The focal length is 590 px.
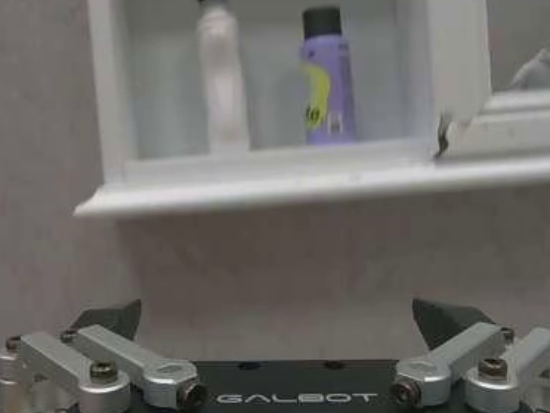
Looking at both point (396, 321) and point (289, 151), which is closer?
point (289, 151)

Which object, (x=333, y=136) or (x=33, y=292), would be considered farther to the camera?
(x=33, y=292)

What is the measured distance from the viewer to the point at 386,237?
598 mm

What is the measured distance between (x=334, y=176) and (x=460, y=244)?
0.203 m

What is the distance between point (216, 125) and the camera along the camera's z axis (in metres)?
0.502

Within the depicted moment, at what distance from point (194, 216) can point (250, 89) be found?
13.9 centimetres

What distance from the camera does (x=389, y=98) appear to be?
0.582m

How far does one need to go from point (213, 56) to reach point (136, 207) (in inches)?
5.84

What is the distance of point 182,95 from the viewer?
1.857 feet

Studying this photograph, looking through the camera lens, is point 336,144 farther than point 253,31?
No

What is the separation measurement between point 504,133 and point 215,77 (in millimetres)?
245

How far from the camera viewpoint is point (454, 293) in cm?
61.1

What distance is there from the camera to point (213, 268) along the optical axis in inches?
23.27

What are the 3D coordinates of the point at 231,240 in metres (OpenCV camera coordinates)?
(-0.045, 0.034, 0.589)

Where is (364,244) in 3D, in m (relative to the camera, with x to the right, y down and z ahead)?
(0.090, 0.039, 0.598)

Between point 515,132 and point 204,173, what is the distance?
255 mm

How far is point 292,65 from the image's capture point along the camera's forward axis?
22.51 inches

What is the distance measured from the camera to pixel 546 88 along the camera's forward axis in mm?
495

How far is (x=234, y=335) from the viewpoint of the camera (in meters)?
0.600

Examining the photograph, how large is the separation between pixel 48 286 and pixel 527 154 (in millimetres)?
466

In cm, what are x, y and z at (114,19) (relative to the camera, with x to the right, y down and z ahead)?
(-13.7, -15.8, 48.0)
